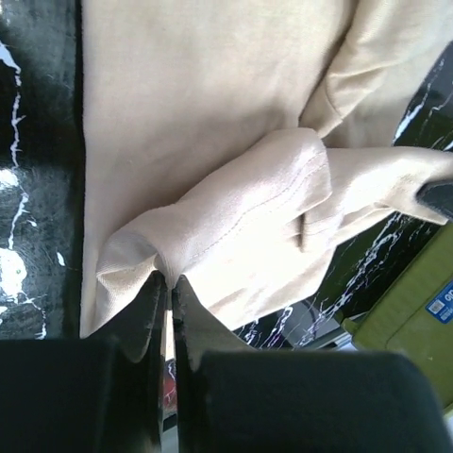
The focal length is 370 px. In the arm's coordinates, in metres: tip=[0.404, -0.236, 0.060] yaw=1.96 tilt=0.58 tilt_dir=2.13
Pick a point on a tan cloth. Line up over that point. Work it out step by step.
Tan cloth: at (193, 82)
Going straight down, the gripper lands at: (126, 221)
Gap right in the image ≈ 0.034 m
Gap up in the image ≈ 0.059 m
Image right, in the arm's axes = (cos(yaw), sin(yaw)) = (cos(1.96), sin(1.96)) = (-0.379, 0.925)
Image up, in the arm's axes = (-sin(yaw), cos(yaw)) = (-0.925, -0.379)
Move = gap right × image right + gap up × image up = 0.034 × (-0.379, 0.925) + 0.059 × (-0.925, -0.379) = (-0.067, 0.009) m
New position = tip + move = (0.404, -0.236) + (-0.067, 0.009) = (0.337, -0.227) m
Distance to move = √((-0.067)² + 0.009²) = 0.068 m
Lined up before moving (within 0.02 m)? 0.068 ≥ 0.02, so no
